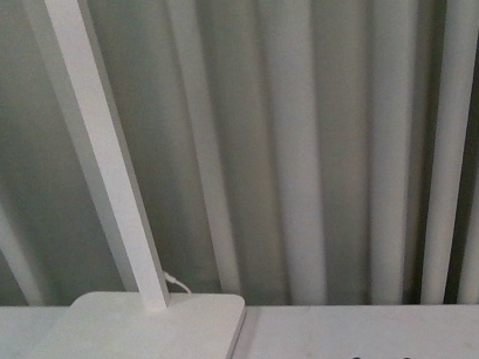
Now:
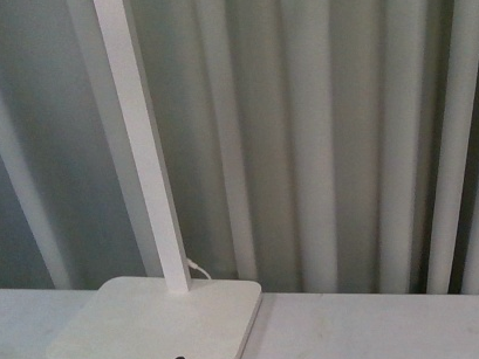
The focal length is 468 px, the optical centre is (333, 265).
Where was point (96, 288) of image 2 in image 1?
[68, 305]
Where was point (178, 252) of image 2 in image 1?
[153, 265]
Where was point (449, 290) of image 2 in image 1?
[444, 300]
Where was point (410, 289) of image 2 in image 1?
[403, 299]
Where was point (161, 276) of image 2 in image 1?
[136, 291]
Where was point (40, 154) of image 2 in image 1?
[0, 161]
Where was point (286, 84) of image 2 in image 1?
[265, 83]
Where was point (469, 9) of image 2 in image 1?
out of view
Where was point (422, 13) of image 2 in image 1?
[412, 3]
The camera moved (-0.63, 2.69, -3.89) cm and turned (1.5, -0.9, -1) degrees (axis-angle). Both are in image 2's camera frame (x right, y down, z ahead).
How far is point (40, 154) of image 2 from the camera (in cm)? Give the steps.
Same point in image 1: (0, 161)
Lens distortion: small
Without the rotation = (0, 161) rotated by (-1.5, 0.9, 1) degrees = (14, 169)
Shift in x = 14 - 40 = -26 px
Pixels from centre = 14 - 333 = -319 px
Depth = (focal length * move right - pixels from centre * move ahead) / shift = (468 * (-0.63) - (-319) * (-3.89)) / (-26) = (-294.84 - 1240.91) / (-26) = -1535.75 / (-26) = 59.1 cm
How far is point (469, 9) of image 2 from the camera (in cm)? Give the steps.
Same point in image 1: out of view, so can't triangulate
Estimated depth: about 44.8 cm
